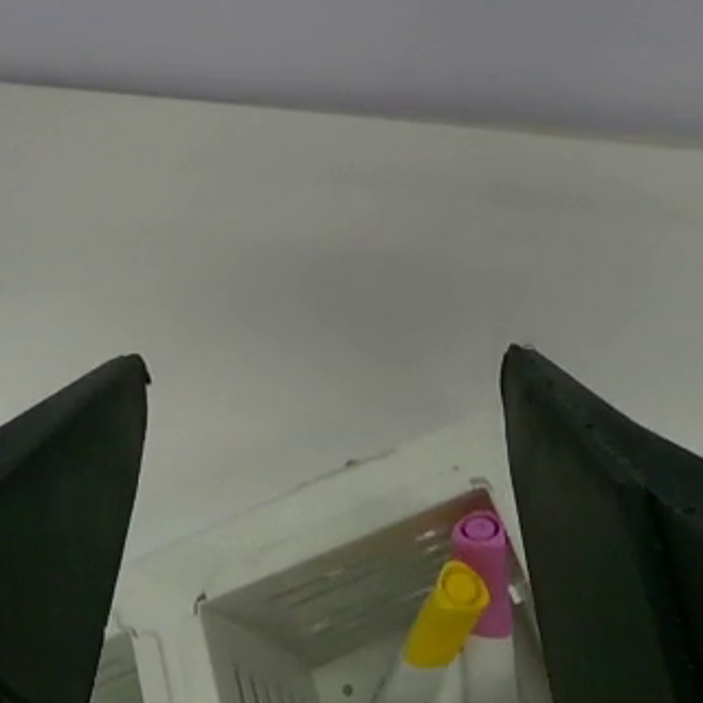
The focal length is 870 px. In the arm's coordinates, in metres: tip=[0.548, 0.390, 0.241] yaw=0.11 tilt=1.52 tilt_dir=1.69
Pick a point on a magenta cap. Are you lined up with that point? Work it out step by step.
Magenta cap: at (480, 543)
Spot straight below the gripper: (401, 523)
Error right in the picture ≈ 0.018 m
Error up in the picture ≈ -0.007 m
Picture right, in the arm's axes = (cos(yaw), sin(yaw)) = (cos(0.11), sin(0.11)) = (0.994, 0.110)
Picture up, in the arm's axes = (-sin(yaw), cos(yaw)) = (-0.110, 0.994)
Move = error right × picture right + error up × picture up = 0.018 × (0.994, 0.110) + (-0.007) × (-0.110, 0.994) = (0.019, -0.005) m
New position = tip + move = (0.548, 0.390) + (0.019, -0.005) = (0.567, 0.385) m
Length of the move = √(0.019² + (-0.005)²) = 0.01965 m
Lined up (within 0.02 m)? 0.01965 < 0.02, so yes
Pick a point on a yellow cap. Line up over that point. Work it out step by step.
Yellow cap: at (447, 611)
Spot straight below the gripper: (401, 523)
Error right in the picture ≈ 0.010 m
Error up in the picture ≈ -0.021 m
Picture right, in the arm's axes = (cos(yaw), sin(yaw)) = (cos(0.11), sin(0.11)) = (0.994, 0.110)
Picture up, in the arm's axes = (-sin(yaw), cos(yaw)) = (-0.110, 0.994)
Move = error right × picture right + error up × picture up = 0.010 × (0.994, 0.110) + (-0.021) × (-0.110, 0.994) = (0.012, -0.020) m
New position = tip + move = (0.548, 0.390) + (0.012, -0.020) = (0.560, 0.370) m
Length of the move = √(0.012² + (-0.020)²) = 0.023 m
Lined up before the move (within 0.02 m)? 0.023 ≥ 0.02, so no
